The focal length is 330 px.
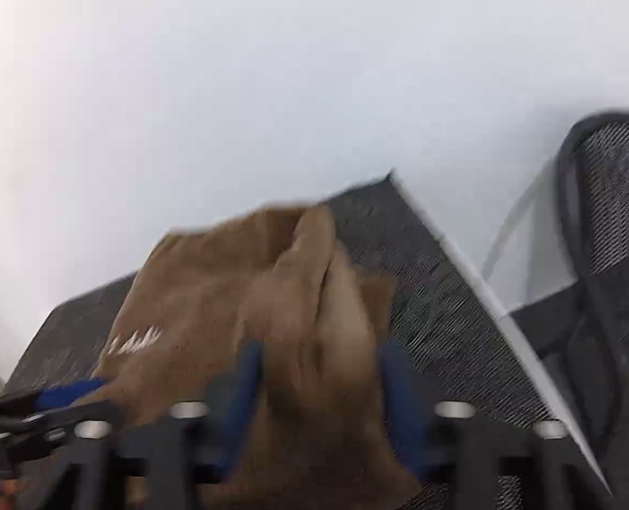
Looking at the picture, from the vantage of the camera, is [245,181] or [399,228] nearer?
[399,228]

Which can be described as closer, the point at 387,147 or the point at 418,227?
the point at 418,227

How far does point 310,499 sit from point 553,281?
76.1cm

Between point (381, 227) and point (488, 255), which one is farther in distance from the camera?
point (488, 255)

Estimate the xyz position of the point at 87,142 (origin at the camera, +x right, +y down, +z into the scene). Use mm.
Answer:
(-351, -171, 404)

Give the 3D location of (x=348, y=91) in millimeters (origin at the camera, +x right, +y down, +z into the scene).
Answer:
(46, -225, 419)

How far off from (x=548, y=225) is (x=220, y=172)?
619 millimetres

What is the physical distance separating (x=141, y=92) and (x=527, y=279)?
2.609 ft

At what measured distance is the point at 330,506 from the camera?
10.7cm

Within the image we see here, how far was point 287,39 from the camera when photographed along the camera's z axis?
37.5 centimetres

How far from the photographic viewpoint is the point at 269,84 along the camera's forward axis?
1.331 feet

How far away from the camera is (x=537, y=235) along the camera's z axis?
56.2 cm

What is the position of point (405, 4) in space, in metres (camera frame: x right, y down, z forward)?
(0.124, -0.348, 0.353)

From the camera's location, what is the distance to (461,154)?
0.473 metres

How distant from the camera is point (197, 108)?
1.344ft

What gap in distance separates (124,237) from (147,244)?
1.73 inches

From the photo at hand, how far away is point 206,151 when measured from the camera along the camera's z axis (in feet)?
1.454

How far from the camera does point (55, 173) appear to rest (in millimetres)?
415

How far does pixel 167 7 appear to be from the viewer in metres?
0.330

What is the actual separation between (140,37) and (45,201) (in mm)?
319

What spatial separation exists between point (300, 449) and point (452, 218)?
0.499m
